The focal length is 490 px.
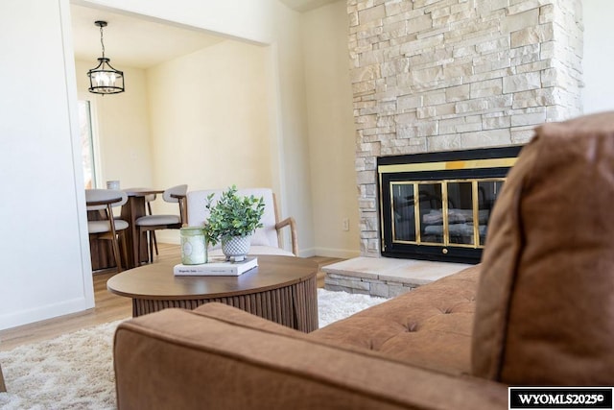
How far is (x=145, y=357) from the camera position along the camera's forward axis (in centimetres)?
79

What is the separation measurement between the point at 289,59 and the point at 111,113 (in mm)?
3293

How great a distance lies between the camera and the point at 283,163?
4.86 m

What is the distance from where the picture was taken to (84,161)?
6949mm

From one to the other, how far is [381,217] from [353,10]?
1695 millimetres

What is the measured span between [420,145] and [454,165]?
1.01 feet

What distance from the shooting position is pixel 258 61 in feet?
18.1

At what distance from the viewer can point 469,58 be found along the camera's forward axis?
332 cm

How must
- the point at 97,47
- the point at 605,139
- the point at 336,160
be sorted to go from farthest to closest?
the point at 97,47
the point at 336,160
the point at 605,139

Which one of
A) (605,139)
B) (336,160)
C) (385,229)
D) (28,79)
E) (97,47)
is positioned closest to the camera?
(605,139)

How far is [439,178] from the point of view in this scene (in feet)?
11.6

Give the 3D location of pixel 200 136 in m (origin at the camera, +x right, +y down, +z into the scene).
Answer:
(-1.40, -0.90, 6.45)

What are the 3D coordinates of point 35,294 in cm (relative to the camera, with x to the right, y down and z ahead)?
(-177, 58, 317)

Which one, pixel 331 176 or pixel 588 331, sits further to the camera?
pixel 331 176

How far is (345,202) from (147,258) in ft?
7.31

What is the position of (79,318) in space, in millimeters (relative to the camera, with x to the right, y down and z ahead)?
(-1493, 742, 3197)

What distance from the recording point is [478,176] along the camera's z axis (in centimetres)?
333

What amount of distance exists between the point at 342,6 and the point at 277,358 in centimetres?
461

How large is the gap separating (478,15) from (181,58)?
4477mm

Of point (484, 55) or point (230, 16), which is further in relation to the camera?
point (230, 16)

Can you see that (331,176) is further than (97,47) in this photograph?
No

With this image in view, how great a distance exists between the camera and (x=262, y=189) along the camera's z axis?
11.0 feet

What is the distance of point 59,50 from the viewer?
328cm
